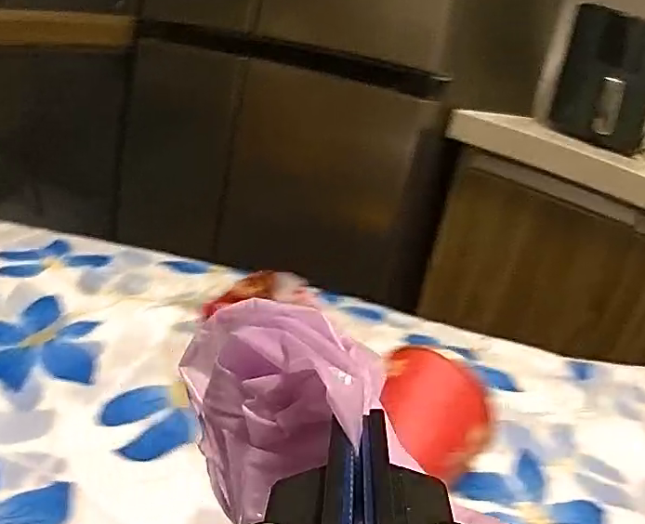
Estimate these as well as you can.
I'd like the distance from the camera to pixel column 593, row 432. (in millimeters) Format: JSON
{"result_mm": 394}

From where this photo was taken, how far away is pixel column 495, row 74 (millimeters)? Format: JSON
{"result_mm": 1020}

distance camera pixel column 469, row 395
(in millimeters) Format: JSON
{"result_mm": 292}

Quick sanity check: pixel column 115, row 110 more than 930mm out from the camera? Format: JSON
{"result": true}

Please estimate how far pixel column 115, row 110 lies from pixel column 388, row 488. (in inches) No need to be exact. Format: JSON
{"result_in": 53}

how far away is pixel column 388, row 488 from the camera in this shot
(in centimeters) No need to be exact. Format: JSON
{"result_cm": 9}

